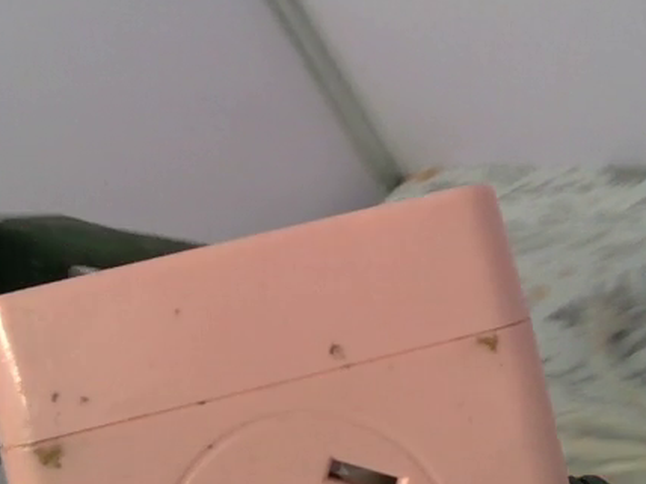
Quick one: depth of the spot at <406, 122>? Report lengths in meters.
about 0.812m
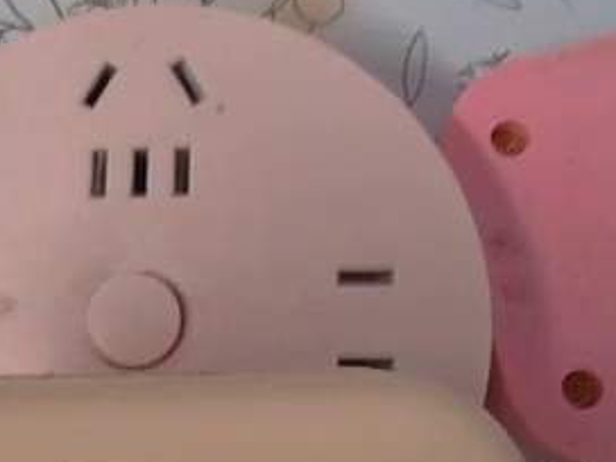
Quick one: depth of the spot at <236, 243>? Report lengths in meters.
about 0.144m
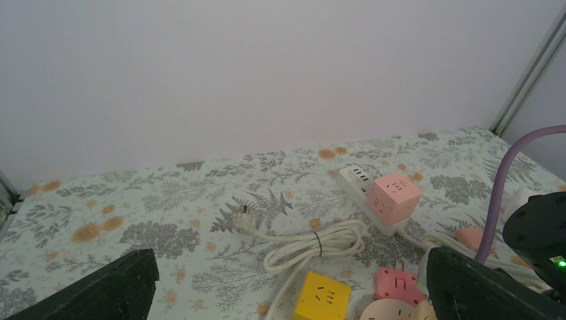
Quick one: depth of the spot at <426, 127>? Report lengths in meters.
about 0.767m
